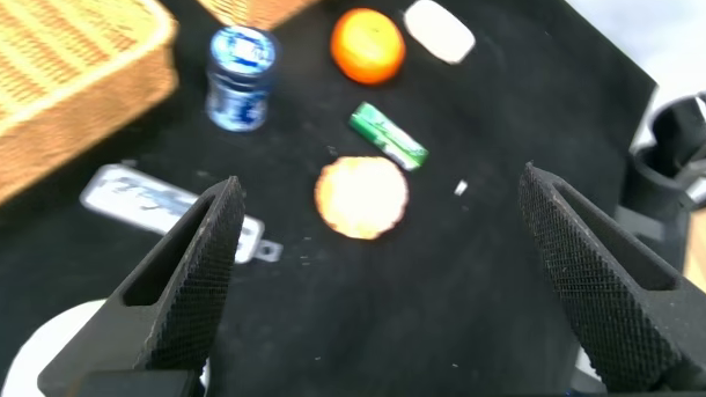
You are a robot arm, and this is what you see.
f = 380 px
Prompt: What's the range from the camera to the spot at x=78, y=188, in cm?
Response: I'd say 27.6cm.

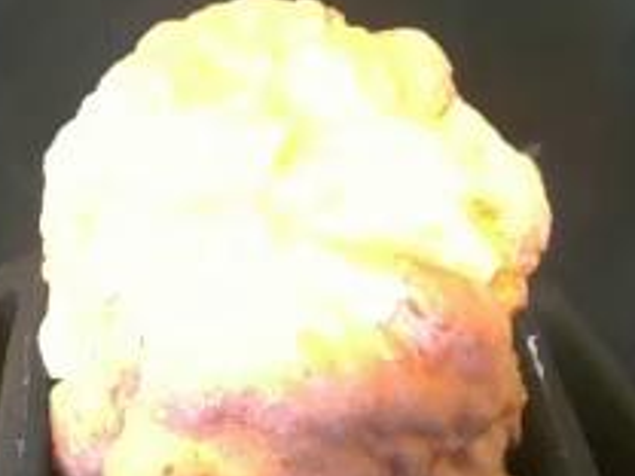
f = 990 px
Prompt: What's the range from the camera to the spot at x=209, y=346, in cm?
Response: I'd say 8.4cm.

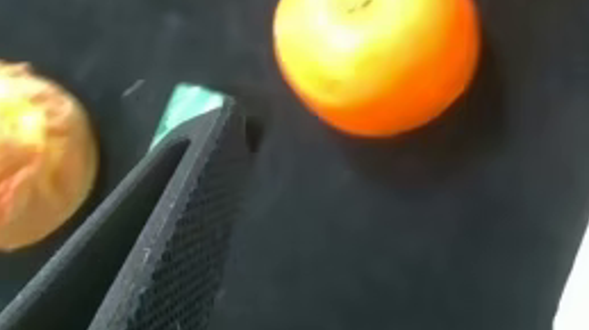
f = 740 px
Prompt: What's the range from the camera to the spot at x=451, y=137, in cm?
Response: I'd say 28.1cm.

